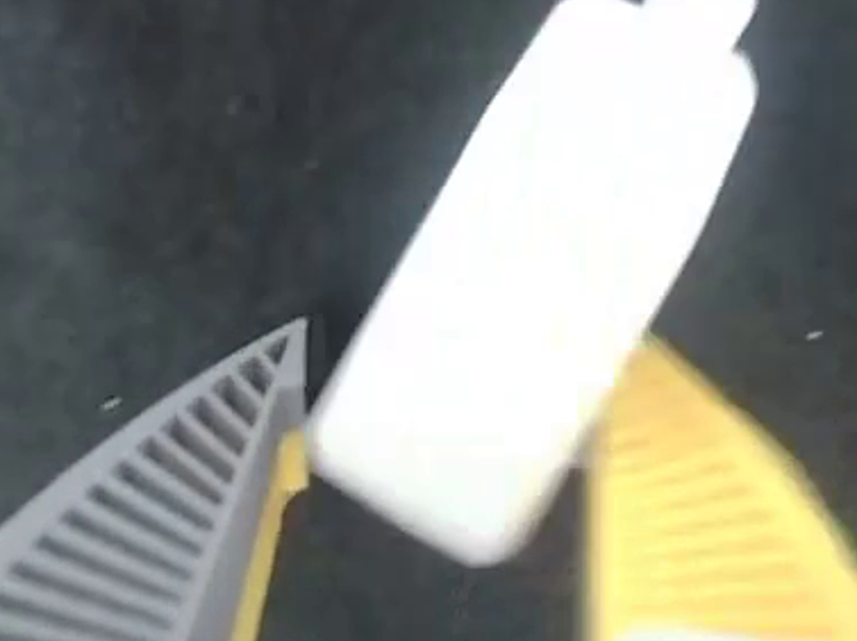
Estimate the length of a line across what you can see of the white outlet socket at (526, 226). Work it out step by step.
Actual size ≈ 2.3 cm
Opposite edges: (446, 180), (659, 303)
Size in the image = √((659 − 446)² + (303 − 180)²) = 246 px
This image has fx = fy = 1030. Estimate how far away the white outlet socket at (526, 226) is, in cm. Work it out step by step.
Depth = focal length × actual size ÷ size in the image = 1030 × 2.3 ÷ 246 = 9.6 cm
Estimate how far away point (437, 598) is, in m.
0.13
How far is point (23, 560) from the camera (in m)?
0.09
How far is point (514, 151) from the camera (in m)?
0.10
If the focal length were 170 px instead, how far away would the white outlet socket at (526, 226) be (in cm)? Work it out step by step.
Depth = focal length × actual size ÷ size in the image = 170 × 2.3 ÷ 246 = 1.6 cm
